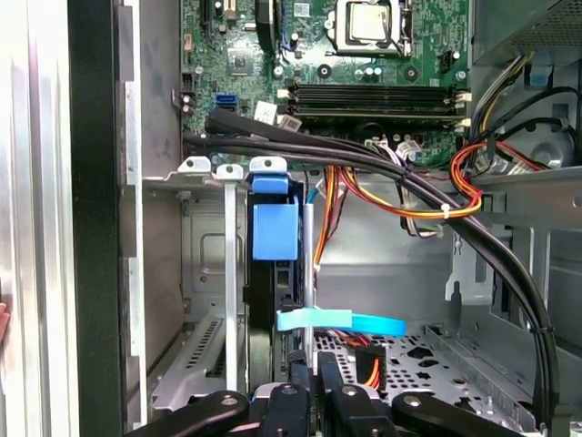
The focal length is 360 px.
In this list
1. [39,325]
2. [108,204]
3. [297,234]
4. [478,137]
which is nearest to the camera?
[108,204]

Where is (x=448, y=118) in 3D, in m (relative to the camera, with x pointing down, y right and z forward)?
(-0.081, 0.122, 0.278)

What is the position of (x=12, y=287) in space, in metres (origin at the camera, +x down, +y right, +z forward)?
(0.058, -0.252, 0.322)

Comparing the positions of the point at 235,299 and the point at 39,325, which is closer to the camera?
the point at 235,299

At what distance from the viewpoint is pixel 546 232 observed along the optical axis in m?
0.217

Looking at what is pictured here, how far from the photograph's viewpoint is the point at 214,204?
320 mm

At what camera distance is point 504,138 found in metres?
0.319

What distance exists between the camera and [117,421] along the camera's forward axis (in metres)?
0.156

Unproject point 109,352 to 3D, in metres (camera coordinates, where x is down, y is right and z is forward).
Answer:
(0.056, -0.078, 0.154)

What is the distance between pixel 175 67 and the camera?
285 mm

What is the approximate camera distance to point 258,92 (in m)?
0.304

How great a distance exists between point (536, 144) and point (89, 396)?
0.383 m

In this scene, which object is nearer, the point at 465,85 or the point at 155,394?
the point at 155,394

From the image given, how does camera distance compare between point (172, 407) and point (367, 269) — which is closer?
point (172, 407)

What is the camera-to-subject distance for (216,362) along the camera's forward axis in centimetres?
23.0

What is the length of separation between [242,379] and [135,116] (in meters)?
0.134

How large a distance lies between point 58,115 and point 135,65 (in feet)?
0.700

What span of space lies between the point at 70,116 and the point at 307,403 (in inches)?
5.63

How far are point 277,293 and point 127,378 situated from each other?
3.03 inches

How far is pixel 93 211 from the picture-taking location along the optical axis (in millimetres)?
150

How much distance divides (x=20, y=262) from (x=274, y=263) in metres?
0.278

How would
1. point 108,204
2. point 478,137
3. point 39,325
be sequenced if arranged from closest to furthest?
point 108,204 < point 478,137 < point 39,325

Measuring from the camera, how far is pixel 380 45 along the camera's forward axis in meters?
0.300
